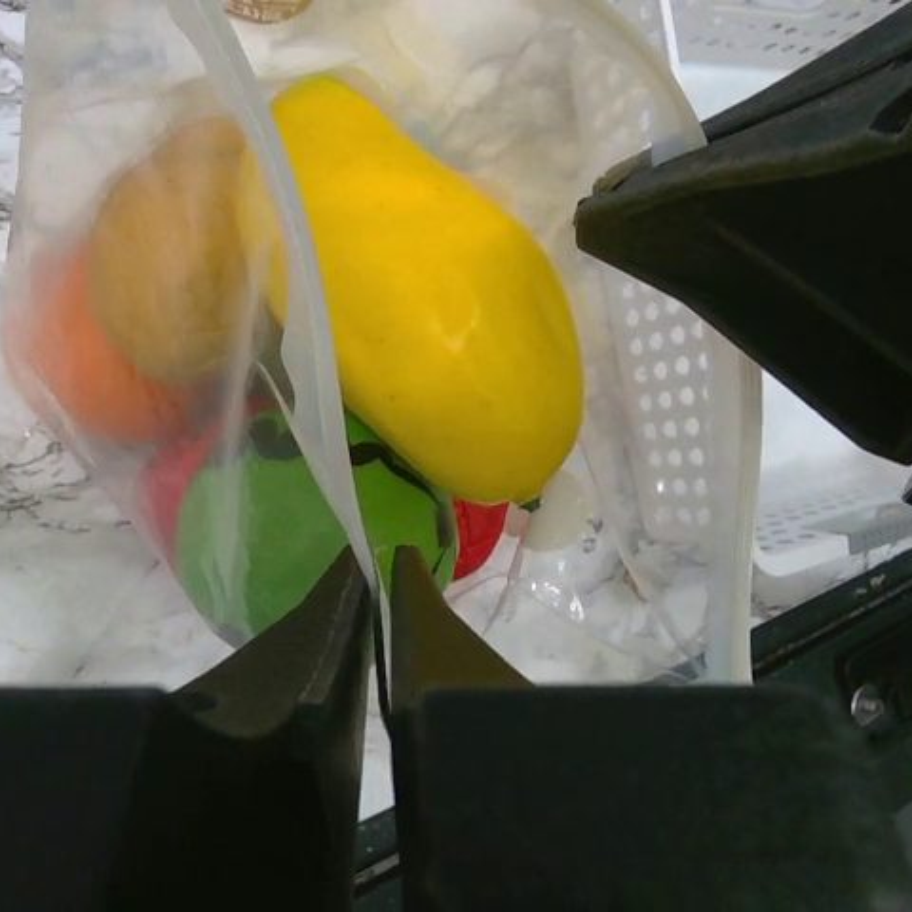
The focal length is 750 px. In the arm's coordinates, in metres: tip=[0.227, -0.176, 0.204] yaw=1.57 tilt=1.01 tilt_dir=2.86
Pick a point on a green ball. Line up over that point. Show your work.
Green ball: pixel (282, 540)
Spot straight below the gripper: (320, 552)
Offset right in the image ~ -0.008 m
Offset up in the image ~ 0.003 m
Image right, in the arm's axes = (cos(yaw), sin(yaw)) = (cos(1.57), sin(1.57)) = (0.001, 1.000)
Image up, in the arm's axes = (-sin(yaw), cos(yaw)) = (-1.000, 0.001)
Move = offset right * image right + offset up * image up = -0.008 * (0.001, 1.000) + 0.003 * (-1.000, 0.001) = (-0.003, -0.008) m
Goal = tip + move = (0.227, -0.176) + (-0.003, -0.008) = (0.224, -0.184) m
Distance to move = sqrt((-0.003)**2 + (-0.008)**2) = 0.009 m
Lined up before moving (within 0.02 m)? 0.009 < 0.02, so yes
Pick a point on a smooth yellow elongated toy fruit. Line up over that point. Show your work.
Smooth yellow elongated toy fruit: pixel (451, 308)
Spot straight below the gripper: (320, 552)
Offset right in the image ~ 0.019 m
Offset up in the image ~ 0.055 m
Image right, in the arm's axes = (cos(yaw), sin(yaw)) = (cos(1.57), sin(1.57)) = (0.001, 1.000)
Image up, in the arm's axes = (-sin(yaw), cos(yaw)) = (-1.000, 0.001)
Move = offset right * image right + offset up * image up = 0.019 * (0.001, 1.000) + 0.055 * (-1.000, 0.001) = (-0.055, 0.019) m
Goal = tip + move = (0.227, -0.176) + (-0.055, 0.019) = (0.172, -0.157) m
Distance to move = sqrt((-0.055)**2 + 0.019**2) = 0.058 m
Lined up before moving (within 0.02 m)? 0.058 >= 0.02, so no
